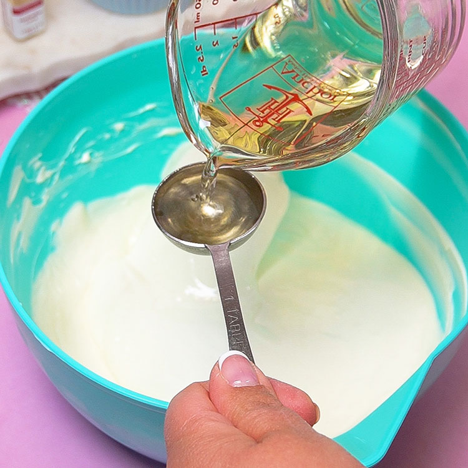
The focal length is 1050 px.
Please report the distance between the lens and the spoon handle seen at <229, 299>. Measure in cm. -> 42.3 cm
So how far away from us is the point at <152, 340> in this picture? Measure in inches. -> 18.5 in
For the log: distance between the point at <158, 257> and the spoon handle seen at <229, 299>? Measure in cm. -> 9.0 cm
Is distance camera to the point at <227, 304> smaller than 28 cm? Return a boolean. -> false
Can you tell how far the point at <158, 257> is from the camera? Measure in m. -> 0.504 m
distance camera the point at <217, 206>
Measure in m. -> 0.465 m
